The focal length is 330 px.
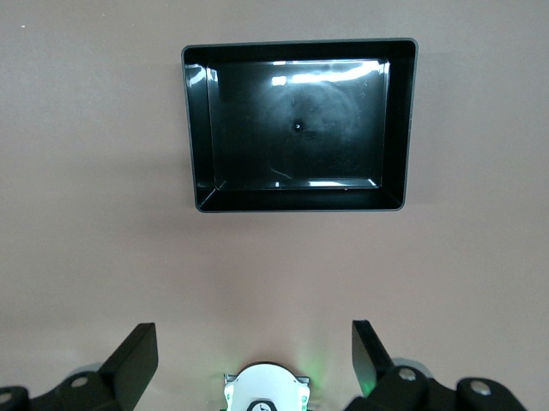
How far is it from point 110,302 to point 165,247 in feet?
0.60

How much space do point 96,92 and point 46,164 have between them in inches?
6.75

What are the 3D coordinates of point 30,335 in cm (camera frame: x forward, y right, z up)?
(72.5, -54.3, -28.4)

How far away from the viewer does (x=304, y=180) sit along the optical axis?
60.3cm

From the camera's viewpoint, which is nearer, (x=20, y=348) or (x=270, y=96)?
(x=270, y=96)

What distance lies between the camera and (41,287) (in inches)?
27.09

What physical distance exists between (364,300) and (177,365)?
0.44 metres

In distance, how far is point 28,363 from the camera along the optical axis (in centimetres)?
74.8

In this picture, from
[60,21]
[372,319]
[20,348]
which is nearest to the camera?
[60,21]

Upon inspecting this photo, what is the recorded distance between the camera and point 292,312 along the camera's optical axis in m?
0.68

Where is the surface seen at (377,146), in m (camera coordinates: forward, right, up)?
(0.580, 0.177, 0.105)

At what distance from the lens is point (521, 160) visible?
570 millimetres

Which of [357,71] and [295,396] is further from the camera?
[295,396]

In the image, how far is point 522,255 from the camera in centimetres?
62.0

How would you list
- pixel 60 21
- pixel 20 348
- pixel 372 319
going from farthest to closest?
pixel 20 348 > pixel 372 319 > pixel 60 21

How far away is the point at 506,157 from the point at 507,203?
8.5 centimetres

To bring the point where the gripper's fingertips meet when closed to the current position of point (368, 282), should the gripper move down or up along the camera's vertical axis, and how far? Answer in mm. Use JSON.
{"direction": "down", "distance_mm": 90}

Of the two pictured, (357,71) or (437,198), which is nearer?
(357,71)

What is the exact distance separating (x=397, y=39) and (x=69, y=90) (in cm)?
54.1

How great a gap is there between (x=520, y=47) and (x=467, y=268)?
388 mm

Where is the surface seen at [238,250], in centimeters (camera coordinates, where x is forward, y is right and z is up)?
(64.5, -7.5, -8.5)

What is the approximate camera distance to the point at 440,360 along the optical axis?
69.5 centimetres

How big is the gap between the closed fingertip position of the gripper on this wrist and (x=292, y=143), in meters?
0.46

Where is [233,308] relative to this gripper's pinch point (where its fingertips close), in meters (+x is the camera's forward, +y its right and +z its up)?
(0.518, -0.078, -0.150)

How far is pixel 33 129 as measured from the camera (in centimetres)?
59.4

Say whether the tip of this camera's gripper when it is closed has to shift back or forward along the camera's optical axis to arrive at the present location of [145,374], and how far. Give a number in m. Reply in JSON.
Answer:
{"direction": "back", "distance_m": 0.028}

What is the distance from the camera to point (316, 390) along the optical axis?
735 millimetres
